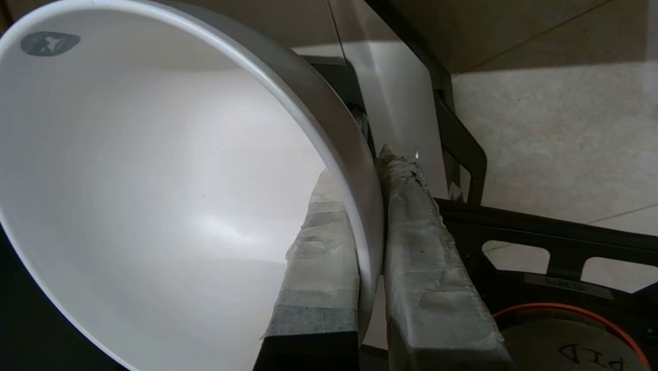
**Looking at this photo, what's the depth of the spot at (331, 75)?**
19.9in

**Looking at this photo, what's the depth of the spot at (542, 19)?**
23.8in

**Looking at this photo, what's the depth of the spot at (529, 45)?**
24.6in

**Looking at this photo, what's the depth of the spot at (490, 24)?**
24.9in

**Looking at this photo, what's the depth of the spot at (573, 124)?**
25.5in

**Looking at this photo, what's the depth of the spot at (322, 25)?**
19.1in

